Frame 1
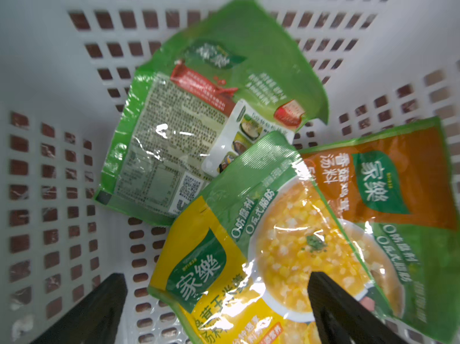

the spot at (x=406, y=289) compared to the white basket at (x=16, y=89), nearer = the white basket at (x=16, y=89)
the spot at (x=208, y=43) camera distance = 95 mm
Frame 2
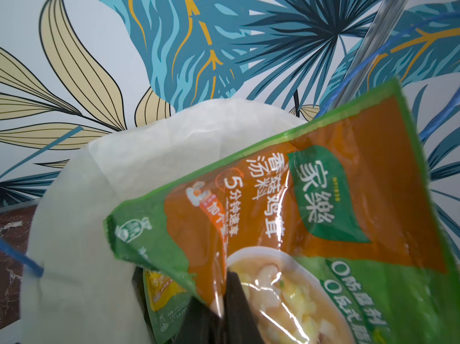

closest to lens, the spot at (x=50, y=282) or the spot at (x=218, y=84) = the spot at (x=50, y=282)
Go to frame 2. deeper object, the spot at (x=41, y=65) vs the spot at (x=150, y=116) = the spot at (x=150, y=116)
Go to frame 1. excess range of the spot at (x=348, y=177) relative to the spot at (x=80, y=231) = 49 mm
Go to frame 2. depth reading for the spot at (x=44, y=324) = 102 mm
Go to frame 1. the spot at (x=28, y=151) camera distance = 84 mm
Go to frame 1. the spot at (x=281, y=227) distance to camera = 133 mm
